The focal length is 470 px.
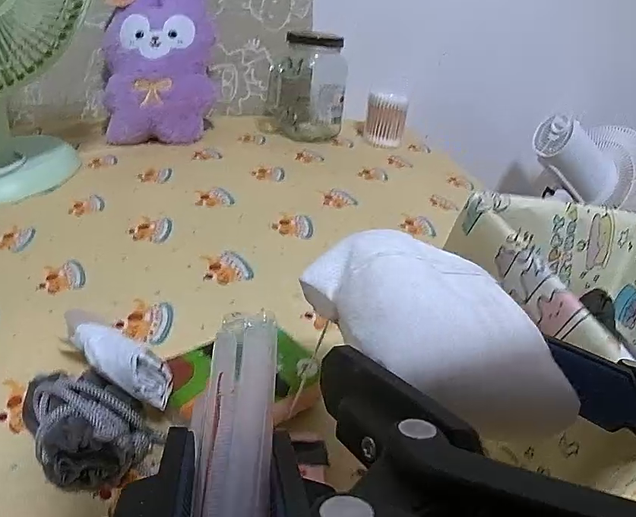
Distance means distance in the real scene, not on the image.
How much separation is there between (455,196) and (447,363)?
16.77 inches

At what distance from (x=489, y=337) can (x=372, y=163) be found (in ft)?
1.48

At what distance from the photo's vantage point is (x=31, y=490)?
0.16 m

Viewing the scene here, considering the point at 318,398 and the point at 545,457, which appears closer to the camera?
the point at 545,457

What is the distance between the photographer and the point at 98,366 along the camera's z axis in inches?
6.81

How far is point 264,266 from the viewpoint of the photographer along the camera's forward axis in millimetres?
334

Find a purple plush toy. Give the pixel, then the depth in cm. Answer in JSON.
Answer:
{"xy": [157, 62], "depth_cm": 48.7}

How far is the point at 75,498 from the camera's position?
0.16 m

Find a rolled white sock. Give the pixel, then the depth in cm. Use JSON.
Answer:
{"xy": [123, 363], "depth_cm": 17.4}

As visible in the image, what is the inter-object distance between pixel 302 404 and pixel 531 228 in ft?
0.55

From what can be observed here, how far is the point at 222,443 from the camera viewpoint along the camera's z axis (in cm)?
9.3

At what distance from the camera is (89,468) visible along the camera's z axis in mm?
150

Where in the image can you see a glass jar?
[313, 85]

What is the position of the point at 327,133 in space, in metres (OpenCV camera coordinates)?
(0.017, -0.162, 0.597)

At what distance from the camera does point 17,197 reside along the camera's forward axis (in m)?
0.38

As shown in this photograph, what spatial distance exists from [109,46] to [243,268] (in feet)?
1.22

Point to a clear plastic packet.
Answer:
(237,473)

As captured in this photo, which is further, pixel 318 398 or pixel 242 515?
pixel 318 398

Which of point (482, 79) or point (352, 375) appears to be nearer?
point (352, 375)

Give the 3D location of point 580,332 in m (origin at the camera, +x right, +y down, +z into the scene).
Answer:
(0.105, 0.025, 0.162)

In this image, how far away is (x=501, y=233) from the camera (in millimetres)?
212
